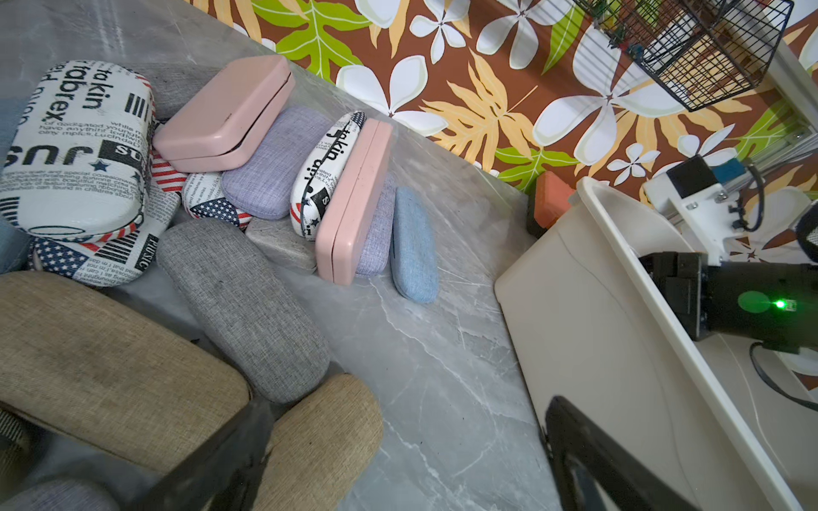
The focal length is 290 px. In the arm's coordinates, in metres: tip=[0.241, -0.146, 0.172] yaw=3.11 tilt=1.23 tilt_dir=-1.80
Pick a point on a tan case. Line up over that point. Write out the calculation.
Tan case: at (323, 425)
Spot straight below the gripper: (307, 462)
Gap right in the picture ~ 0.006 m
Gap up in the picture ~ 0.020 m
Picture right, in the arm's axes = (cos(yaw), sin(yaw)) = (cos(3.11), sin(3.11)) = (-1.000, 0.032)
Picture up, in the arm's axes = (-sin(yaw), cos(yaw)) = (-0.032, -1.000)
Move = gap right * picture right + gap up * picture up = 0.006 * (-1.000, 0.032) + 0.020 * (-0.032, -1.000) = (-0.007, -0.020) m
Target = tip + move = (0.241, -0.146) + (-0.007, -0.020) = (0.234, -0.166) m
Distance to move = sqrt((-0.007)**2 + (-0.020)**2) = 0.021 m
Lined up already (within 0.02 m)? 0.021 >= 0.02, so no
